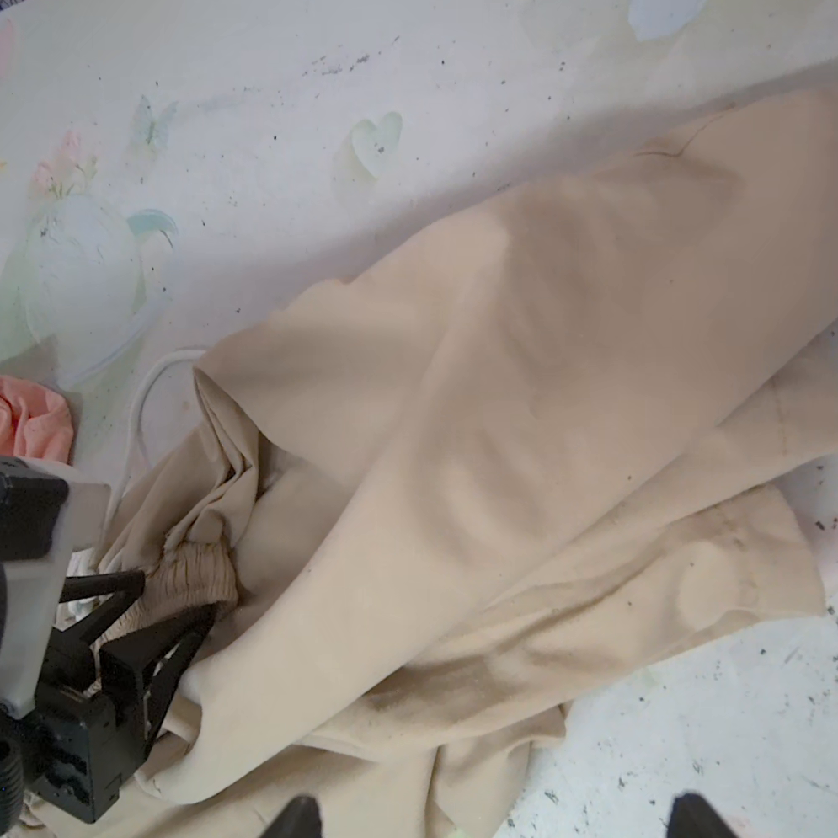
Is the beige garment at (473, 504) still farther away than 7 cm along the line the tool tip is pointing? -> Yes
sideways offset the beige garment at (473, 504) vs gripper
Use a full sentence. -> I need to move sideways to line up with the beige garment at (473, 504), and the move is 0.6 cm left.
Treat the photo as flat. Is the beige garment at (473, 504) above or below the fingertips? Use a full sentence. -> The beige garment at (473, 504) appears above the fingertips in the photo.
